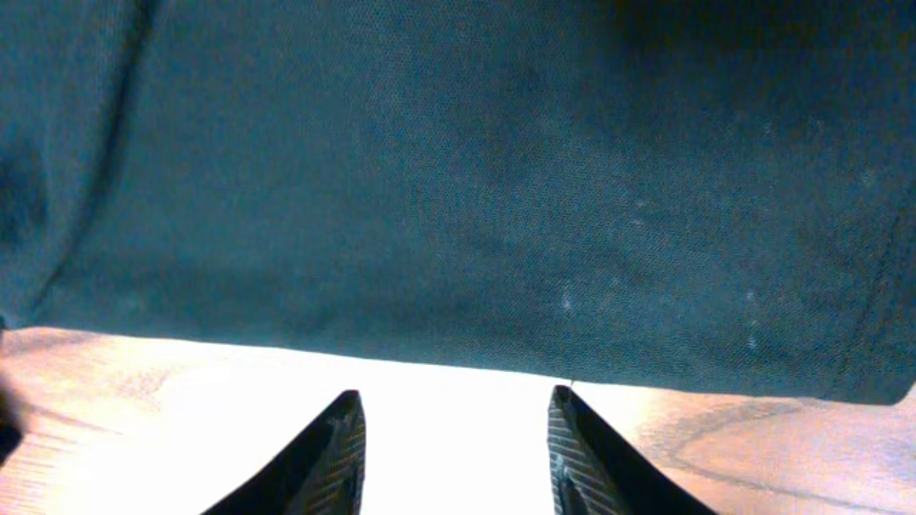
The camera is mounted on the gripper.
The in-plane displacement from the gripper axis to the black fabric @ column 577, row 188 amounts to 37 mm to the right and 32 mm up.
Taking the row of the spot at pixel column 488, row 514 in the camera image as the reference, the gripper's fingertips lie above it.
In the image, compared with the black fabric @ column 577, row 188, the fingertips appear lower.
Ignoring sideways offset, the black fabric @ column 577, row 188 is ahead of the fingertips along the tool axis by 63 mm.
